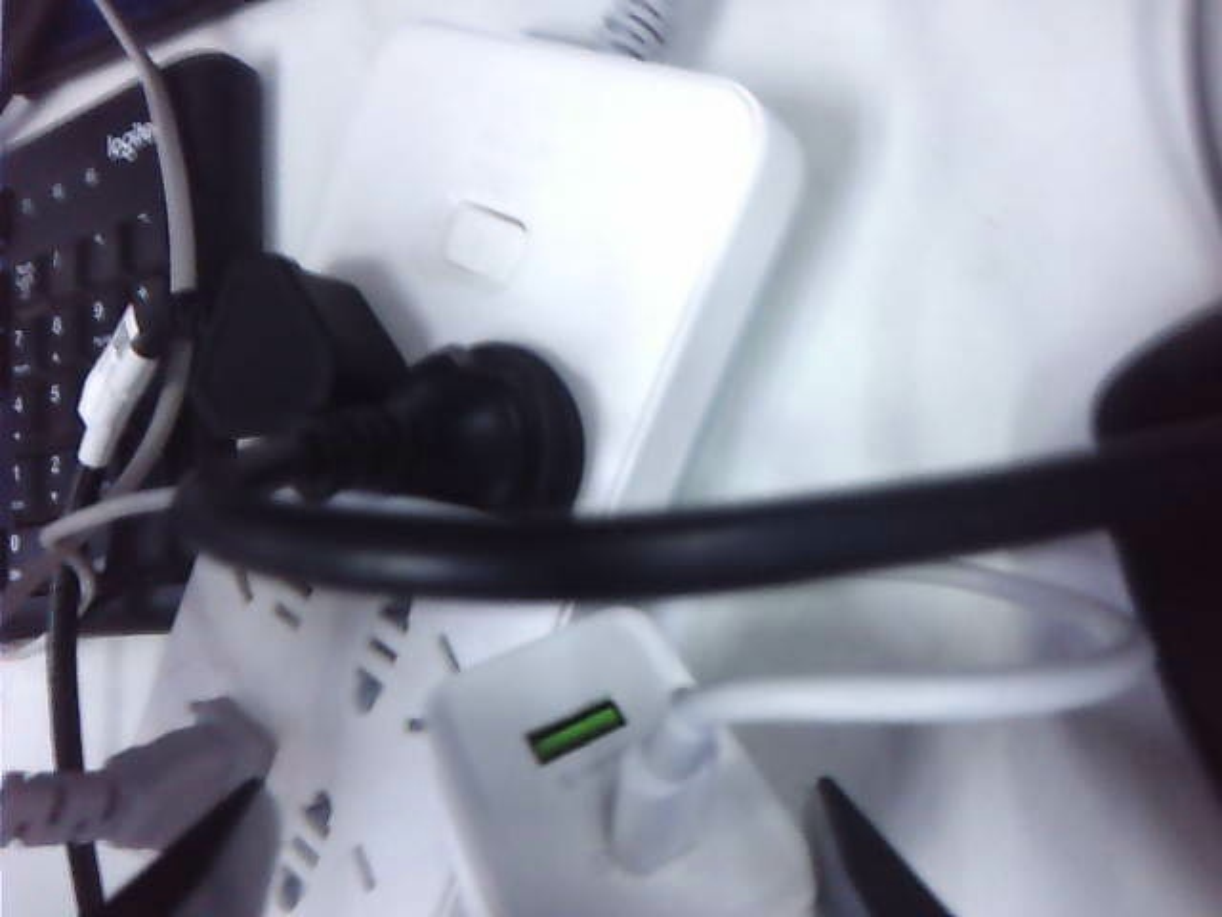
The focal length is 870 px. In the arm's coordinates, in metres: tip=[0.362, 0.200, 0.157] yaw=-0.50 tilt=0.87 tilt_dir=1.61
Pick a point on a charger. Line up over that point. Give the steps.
Charger: pixel (594, 784)
Going straight down, the gripper lands at: (540, 793)
Error right in the picture ≈ 0.005 m
Error up in the picture ≈ 0.002 m
Picture right, in the arm's axes = (cos(yaw), sin(yaw)) = (cos(-0.50), sin(-0.50)) = (0.878, -0.479)
Picture up, in the arm's axes = (-sin(yaw), cos(yaw)) = (0.479, 0.878)
Move = error right × picture right + error up × picture up = 0.005 × (0.878, -0.479) + 0.002 × (0.479, 0.878) = (0.005, -0.001) m
Goal = tip + move = (0.362, 0.200) + (0.005, -0.001) = (0.367, 0.199) m
Length of the move = √(0.005² + (-0.001)²) = 0.005 m
Lined up before the move (within 0.02 m)? 0.005 < 0.02, so yes
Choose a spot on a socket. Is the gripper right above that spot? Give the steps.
Socket: pixel (316, 677)
Going straight down, the gripper lands at: (540, 793)
Error right in the picture ≈ -0.077 m
Error up in the picture ≈ 0.006 m
Picture right, in the arm's axes = (cos(yaw), sin(yaw)) = (cos(-0.50), sin(-0.50)) = (0.878, -0.479)
Picture up, in the arm's axes = (-sin(yaw), cos(yaw)) = (0.479, 0.878)
Move = error right × picture right + error up × picture up = -0.077 × (0.878, -0.479) + 0.006 × (0.479, 0.878) = (-0.065, 0.042) m
Goal = tip + move = (0.362, 0.200) + (-0.065, 0.042) = (0.297, 0.242) m
Length of the move = √((-0.065)² + 0.042²) = 0.077 m
Lined up (within 0.02 m)? 0.077 ≥ 0.02, so no
